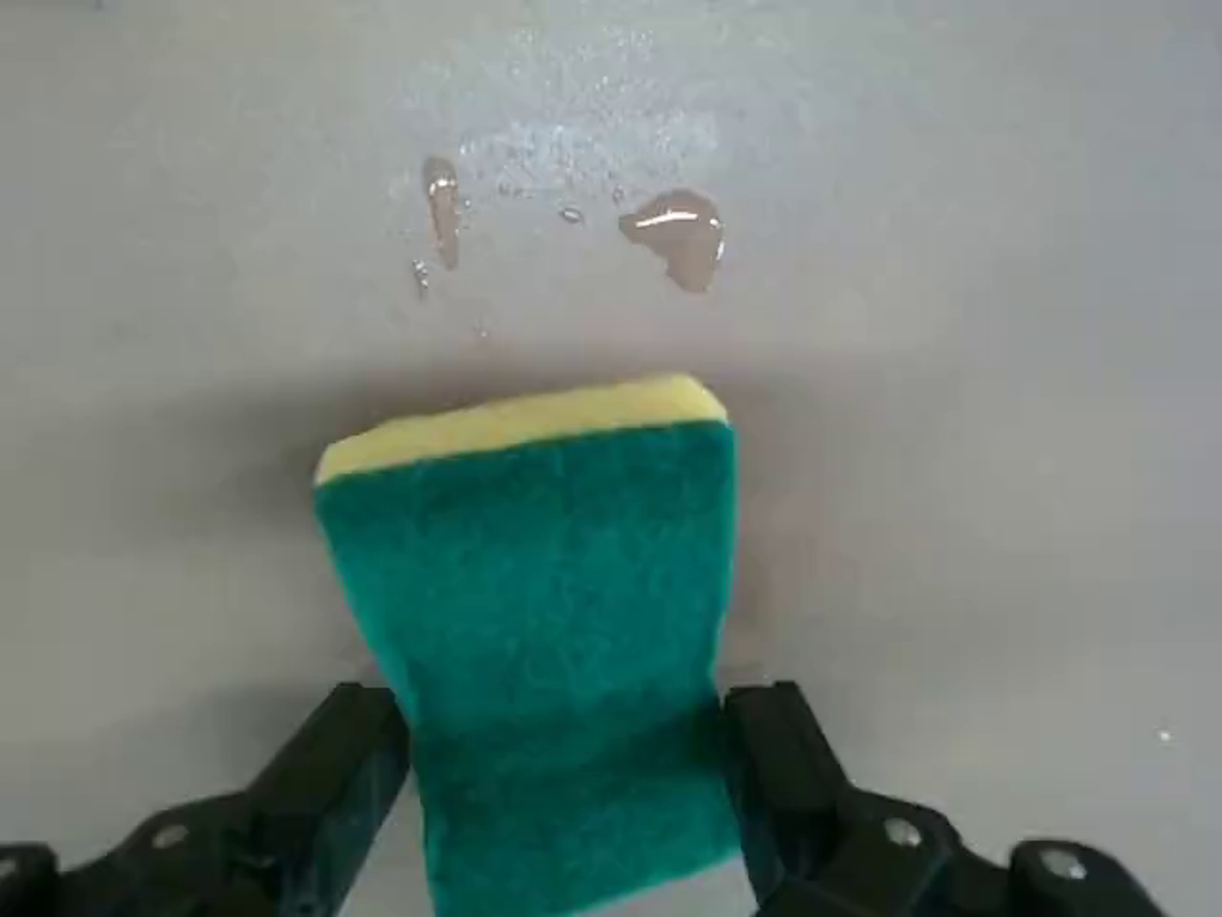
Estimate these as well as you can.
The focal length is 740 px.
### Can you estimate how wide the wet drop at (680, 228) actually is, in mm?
Approx. 18mm

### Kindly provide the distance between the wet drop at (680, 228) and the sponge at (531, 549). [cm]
Approx. 7.1cm

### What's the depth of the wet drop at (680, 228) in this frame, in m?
Approx. 0.146m

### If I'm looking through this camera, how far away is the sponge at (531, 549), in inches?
Approx. 4.7in

